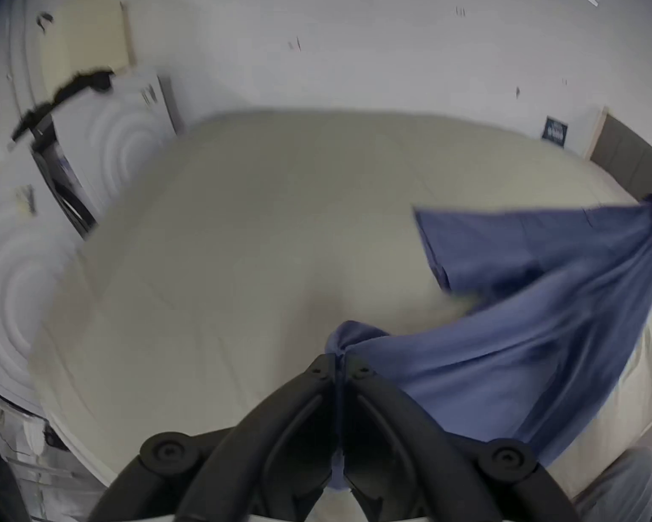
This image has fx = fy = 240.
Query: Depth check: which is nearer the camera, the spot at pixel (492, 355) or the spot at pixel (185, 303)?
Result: The spot at pixel (492, 355)
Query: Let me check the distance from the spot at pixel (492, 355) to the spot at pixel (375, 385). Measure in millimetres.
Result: 212mm
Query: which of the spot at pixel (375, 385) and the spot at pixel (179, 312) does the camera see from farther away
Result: The spot at pixel (179, 312)
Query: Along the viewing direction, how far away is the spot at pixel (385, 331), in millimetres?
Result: 266mm
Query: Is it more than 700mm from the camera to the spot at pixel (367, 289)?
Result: No
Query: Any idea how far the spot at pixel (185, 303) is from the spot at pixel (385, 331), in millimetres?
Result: 273mm
